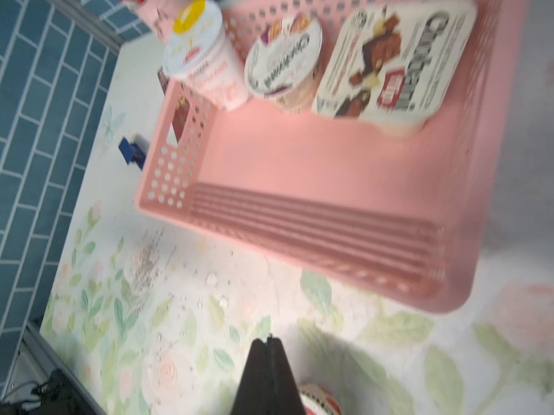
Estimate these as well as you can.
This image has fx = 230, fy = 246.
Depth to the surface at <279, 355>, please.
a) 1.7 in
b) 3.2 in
b
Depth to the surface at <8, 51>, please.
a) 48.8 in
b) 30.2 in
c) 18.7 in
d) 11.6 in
c
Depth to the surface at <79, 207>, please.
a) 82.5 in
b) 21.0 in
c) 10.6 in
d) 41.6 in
b
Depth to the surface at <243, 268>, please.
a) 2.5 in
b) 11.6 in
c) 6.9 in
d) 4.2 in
b
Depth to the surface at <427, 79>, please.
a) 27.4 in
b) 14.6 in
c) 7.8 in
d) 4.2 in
c
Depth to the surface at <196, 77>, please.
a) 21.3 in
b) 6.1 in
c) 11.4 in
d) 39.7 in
c
